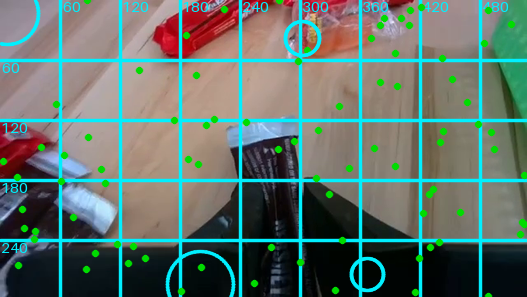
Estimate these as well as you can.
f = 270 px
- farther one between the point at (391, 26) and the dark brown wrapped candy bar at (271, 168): point at (391, 26)
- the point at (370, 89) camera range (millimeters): 145
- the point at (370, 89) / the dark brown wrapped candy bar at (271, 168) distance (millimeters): 82
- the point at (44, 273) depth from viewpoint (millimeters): 36
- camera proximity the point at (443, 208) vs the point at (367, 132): point at (443, 208)
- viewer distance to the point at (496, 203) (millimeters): 111
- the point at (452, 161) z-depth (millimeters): 121
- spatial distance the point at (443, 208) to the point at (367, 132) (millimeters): 46
